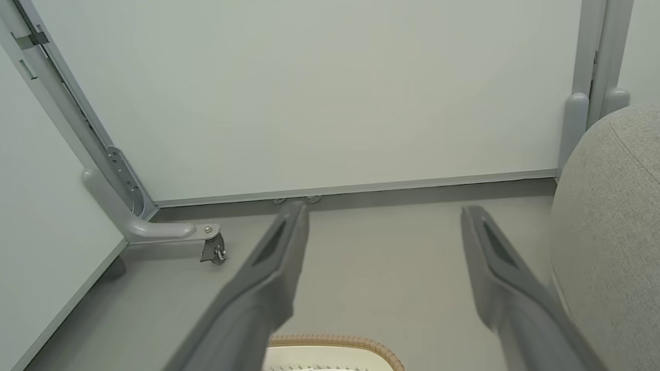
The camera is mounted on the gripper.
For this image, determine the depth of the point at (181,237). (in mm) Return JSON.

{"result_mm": 843}

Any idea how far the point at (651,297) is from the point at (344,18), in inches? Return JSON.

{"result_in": 22.5}

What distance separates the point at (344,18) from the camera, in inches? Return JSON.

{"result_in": 25.2}

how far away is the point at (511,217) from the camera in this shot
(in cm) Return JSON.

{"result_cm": 74.0}

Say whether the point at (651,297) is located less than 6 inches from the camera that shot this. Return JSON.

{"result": false}

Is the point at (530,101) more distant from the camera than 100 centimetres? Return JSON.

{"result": false}

